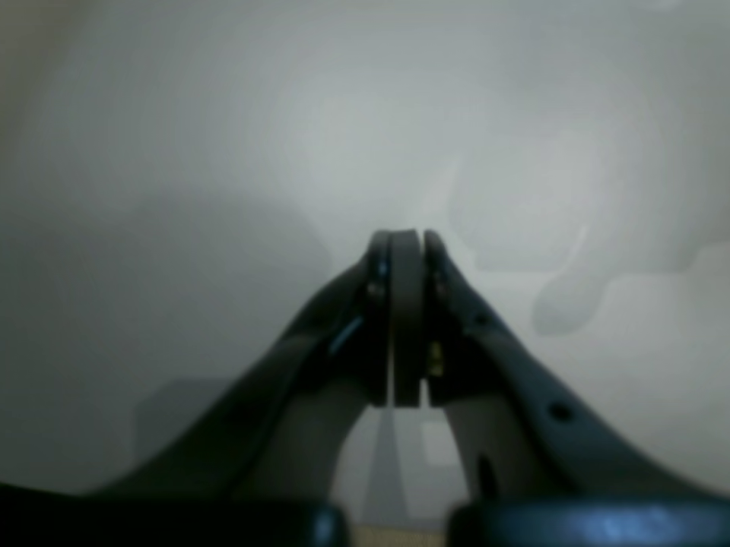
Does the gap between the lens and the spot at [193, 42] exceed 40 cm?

No.

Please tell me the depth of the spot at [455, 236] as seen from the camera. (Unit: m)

Approx. 0.141 m.

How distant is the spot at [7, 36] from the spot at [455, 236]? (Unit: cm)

Approx. 19.3 cm.

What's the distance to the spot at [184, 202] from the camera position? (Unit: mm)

Approx. 158 mm.

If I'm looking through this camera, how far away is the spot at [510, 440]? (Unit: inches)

Approx. 2.4 in.

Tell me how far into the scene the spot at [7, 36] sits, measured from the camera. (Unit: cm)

Approx. 17.4 cm.

